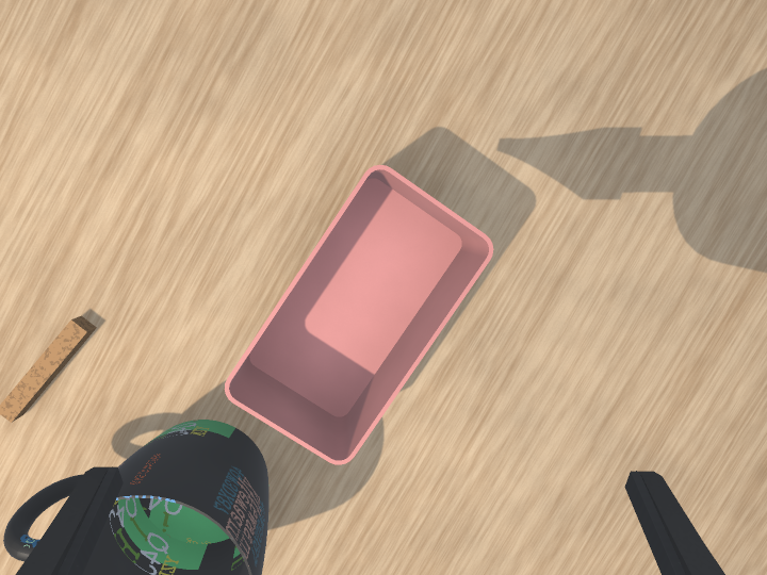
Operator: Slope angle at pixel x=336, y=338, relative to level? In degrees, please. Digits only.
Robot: 0
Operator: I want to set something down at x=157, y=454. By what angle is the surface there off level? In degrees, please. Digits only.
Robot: 87
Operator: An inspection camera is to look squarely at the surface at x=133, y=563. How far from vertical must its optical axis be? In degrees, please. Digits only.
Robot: 85
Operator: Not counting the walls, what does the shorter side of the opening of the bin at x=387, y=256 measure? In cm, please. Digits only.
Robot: 7.2
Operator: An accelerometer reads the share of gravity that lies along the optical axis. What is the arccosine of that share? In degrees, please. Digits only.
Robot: 8
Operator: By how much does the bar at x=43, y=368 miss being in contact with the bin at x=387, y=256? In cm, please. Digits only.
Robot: 9.0
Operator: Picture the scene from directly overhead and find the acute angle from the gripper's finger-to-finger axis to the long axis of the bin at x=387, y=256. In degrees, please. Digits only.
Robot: 56
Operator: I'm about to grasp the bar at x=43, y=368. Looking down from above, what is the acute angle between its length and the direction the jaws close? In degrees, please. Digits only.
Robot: 50
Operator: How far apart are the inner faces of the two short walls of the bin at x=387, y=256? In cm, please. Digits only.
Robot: 13.8
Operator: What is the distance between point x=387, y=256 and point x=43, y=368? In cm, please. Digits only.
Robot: 21.2
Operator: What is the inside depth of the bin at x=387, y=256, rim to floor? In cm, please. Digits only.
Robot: 6.7
